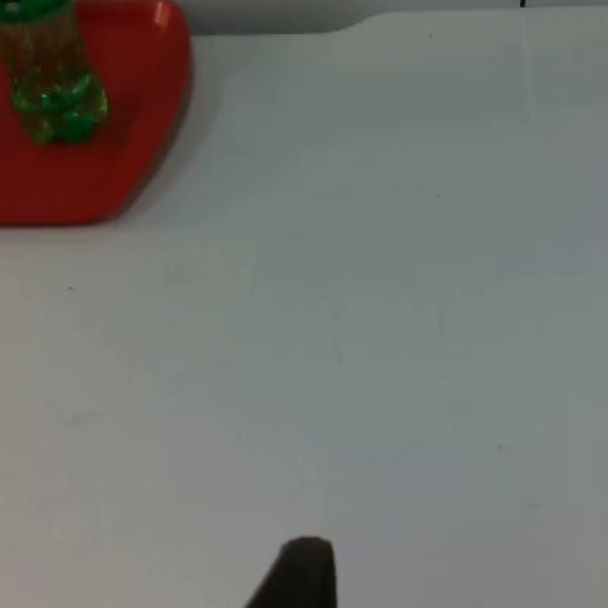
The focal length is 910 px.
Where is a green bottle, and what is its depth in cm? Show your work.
Location: (24, 5)
Opposite edges: (1, 61), (79, 35)
Size in pixels = √((79 − 1)² + (61 − 35)²) = 82 px
Actual size ≈ 5.2 cm
Distance from the camera = focal length × actual size ÷ size in pixels = 910 × 5.2 ÷ 82 = 57.7 cm
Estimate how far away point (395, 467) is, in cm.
45.5
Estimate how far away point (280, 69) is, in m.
0.684
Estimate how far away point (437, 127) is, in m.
0.630
